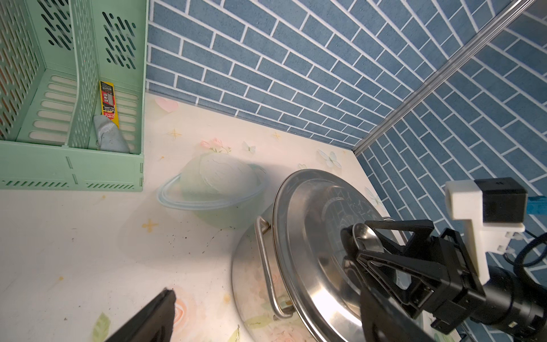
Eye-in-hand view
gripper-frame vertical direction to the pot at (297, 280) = Down.
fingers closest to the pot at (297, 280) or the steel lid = The pot.
